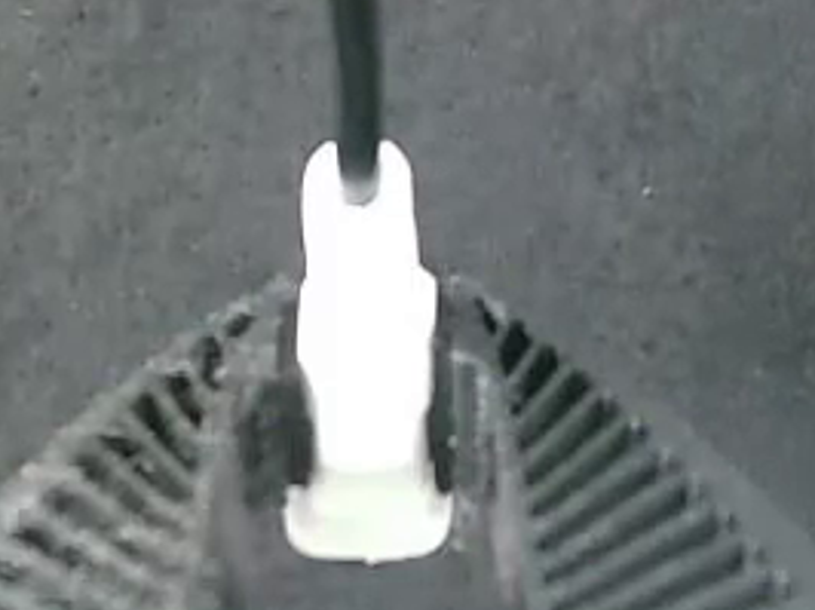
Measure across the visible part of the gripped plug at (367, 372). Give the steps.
Actual size ~ 3.5 cm
Endpoints: (367, 200), (367, 562)
Size in pixels = 562 - 200 = 362 px
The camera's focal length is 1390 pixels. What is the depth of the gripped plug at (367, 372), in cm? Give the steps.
Distance = focal length * actual size / size in pixels = 1390 * 3.5 / 362 = 13.4 cm
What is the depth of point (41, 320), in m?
0.216
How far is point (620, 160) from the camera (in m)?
0.215
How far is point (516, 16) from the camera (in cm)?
22.3
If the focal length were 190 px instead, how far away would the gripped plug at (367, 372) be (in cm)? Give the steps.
Distance = focal length * actual size / size in pixels = 190 * 3.5 / 362 = 1.8 cm
